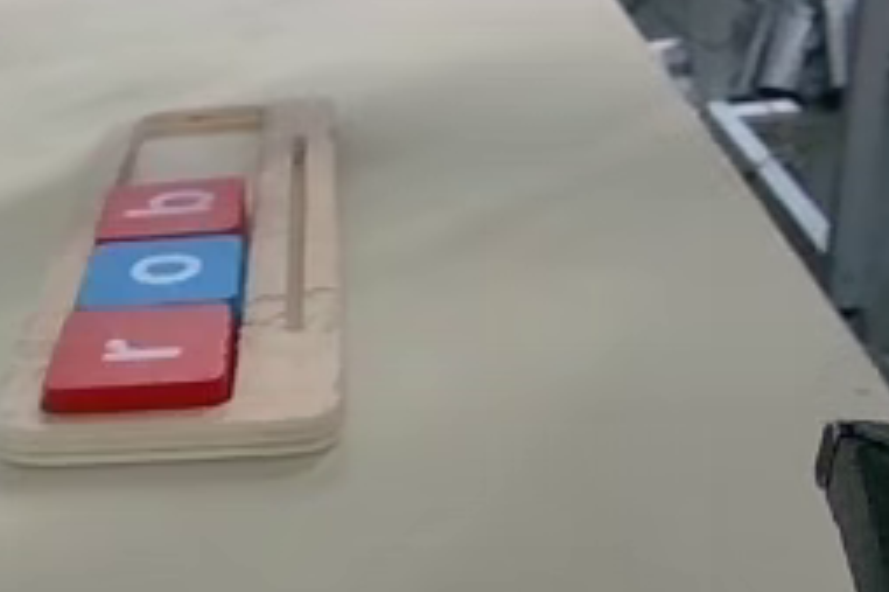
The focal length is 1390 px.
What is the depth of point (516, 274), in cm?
28.2
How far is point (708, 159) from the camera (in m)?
0.327
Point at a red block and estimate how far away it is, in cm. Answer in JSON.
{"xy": [117, 359], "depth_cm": 24.1}
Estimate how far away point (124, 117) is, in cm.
38.8
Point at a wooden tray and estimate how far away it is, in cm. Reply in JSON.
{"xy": [281, 411], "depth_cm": 23.0}
